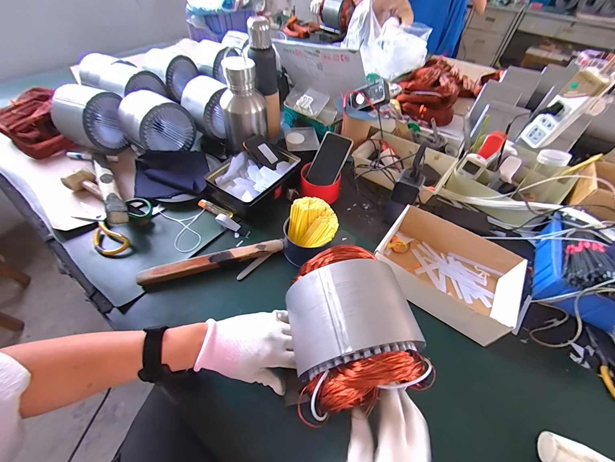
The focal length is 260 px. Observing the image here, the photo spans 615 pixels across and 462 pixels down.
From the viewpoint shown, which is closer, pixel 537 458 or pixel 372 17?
pixel 537 458

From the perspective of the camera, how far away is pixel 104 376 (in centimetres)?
31.9

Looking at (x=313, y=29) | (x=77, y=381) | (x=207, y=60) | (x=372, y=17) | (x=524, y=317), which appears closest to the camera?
(x=77, y=381)

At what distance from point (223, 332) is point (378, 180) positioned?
0.565m

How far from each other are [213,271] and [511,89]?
1010mm

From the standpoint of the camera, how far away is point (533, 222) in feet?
2.063

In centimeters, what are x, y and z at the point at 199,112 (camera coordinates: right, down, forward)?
(-31.2, -34.2, 75.5)

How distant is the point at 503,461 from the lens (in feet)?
1.224

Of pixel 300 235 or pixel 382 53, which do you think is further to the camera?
pixel 382 53

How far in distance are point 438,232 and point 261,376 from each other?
0.475m

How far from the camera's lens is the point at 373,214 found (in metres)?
0.667

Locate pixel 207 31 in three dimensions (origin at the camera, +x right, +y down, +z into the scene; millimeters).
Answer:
(-495, -985, 1289)

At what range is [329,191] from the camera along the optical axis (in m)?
0.656

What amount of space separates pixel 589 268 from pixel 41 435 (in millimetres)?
1606

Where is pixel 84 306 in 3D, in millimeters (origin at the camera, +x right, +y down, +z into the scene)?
(-1005, 343, 1177)

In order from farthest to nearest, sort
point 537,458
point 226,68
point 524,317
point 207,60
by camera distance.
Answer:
point 207,60, point 226,68, point 524,317, point 537,458

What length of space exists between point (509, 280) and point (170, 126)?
2.860 feet

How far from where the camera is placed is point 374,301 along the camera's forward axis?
29.6 centimetres

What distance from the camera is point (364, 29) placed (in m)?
1.113

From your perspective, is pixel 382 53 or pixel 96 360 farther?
pixel 382 53

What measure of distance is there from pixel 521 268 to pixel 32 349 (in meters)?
0.749

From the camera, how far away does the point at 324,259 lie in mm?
336

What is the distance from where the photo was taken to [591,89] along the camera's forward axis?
1.684 feet
